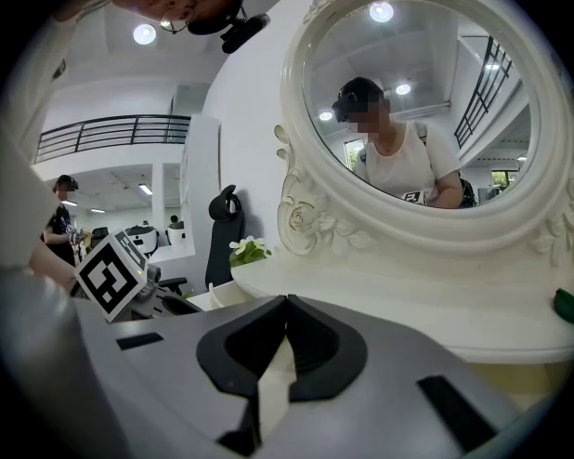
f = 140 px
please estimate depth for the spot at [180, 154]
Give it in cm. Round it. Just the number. 241
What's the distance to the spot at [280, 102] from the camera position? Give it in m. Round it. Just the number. 0.27
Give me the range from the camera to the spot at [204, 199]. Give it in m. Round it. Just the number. 0.98
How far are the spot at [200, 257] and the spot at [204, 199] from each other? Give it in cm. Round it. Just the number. 44
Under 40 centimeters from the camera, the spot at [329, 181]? yep
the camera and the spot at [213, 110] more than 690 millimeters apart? yep
